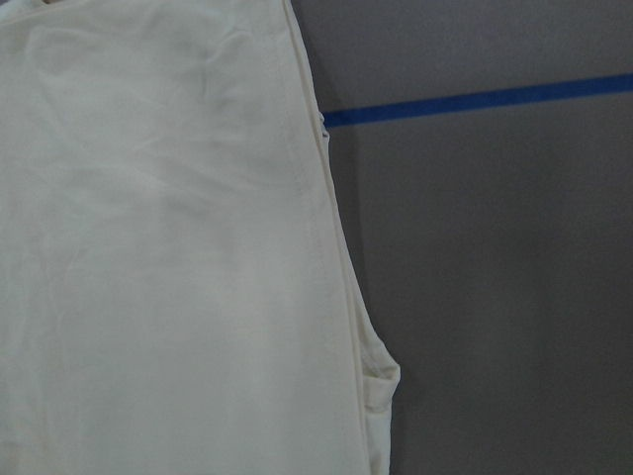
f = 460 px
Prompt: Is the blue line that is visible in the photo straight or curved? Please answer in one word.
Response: Straight

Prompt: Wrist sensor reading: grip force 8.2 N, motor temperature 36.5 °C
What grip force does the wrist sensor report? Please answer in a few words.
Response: 8.2 N

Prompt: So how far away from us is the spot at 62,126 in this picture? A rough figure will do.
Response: 32 cm

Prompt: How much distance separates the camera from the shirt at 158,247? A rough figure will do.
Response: 31 cm

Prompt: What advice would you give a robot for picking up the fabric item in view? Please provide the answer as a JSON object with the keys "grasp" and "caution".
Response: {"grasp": "Pinch the fabric gently at an edge and lift it slowly.", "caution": "Avoid pressing hard against the surface beneath or dragging the cloth, as it may crease or bunch up."}

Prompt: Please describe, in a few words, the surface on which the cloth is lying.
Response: A dark grey surface with a blue stripe

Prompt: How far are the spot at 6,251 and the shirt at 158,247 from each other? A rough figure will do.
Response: 12 cm

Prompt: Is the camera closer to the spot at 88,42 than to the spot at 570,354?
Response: No

